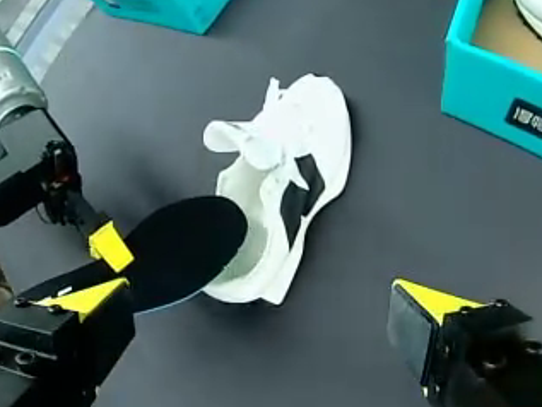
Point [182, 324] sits 18 inches from the camera.
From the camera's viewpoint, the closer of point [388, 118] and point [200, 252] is point [200, 252].
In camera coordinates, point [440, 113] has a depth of 16 inches.
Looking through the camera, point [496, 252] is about 14 inches away.
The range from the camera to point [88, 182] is 24 inches.
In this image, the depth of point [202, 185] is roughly 20 inches.
